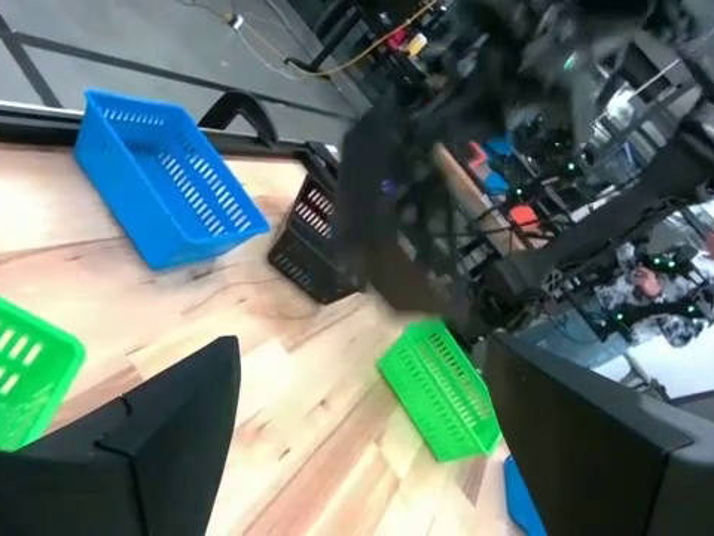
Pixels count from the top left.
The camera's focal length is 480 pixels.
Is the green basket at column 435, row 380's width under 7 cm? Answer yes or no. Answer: no
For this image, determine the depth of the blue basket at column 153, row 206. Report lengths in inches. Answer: about 14.2 in
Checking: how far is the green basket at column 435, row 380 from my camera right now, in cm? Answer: about 50.7 cm
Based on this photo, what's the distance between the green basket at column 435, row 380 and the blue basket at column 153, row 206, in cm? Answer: about 33.0 cm
